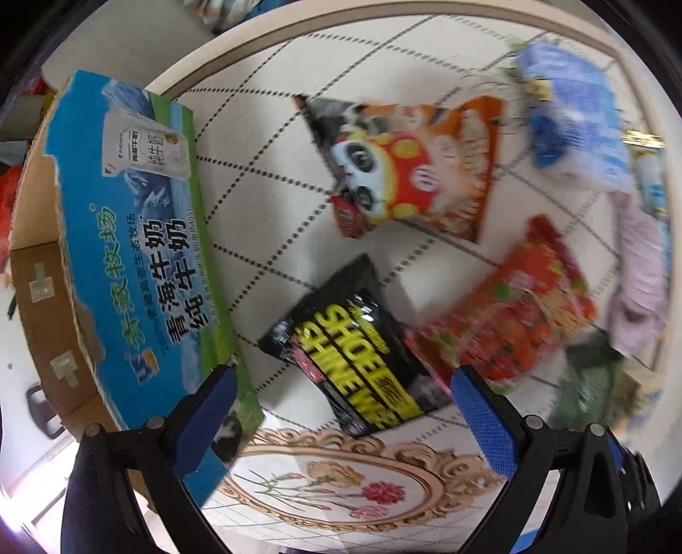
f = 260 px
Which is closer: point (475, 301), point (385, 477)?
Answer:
point (475, 301)
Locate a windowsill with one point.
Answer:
not in the image
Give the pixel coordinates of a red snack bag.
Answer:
(512, 315)
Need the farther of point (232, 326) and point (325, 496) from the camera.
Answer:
point (325, 496)
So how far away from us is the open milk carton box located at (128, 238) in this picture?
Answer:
0.094 m
